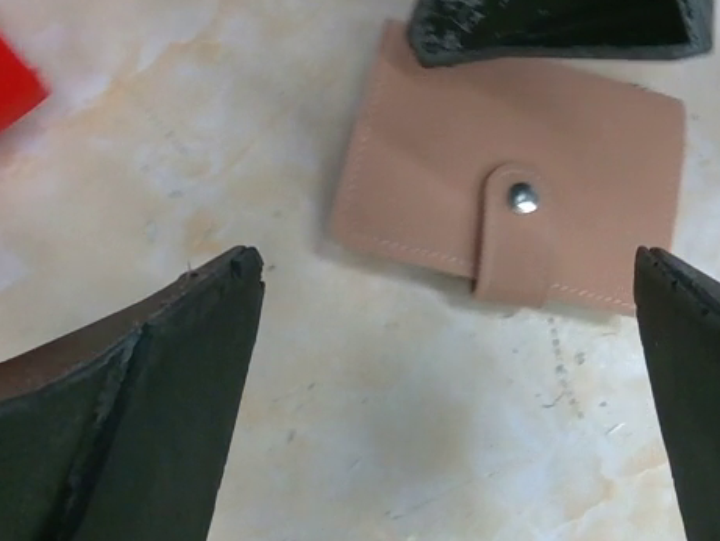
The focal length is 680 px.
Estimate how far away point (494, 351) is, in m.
0.210
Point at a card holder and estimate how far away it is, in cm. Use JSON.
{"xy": [514, 166], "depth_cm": 20.7}
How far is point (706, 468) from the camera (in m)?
0.107
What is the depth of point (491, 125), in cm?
21.2
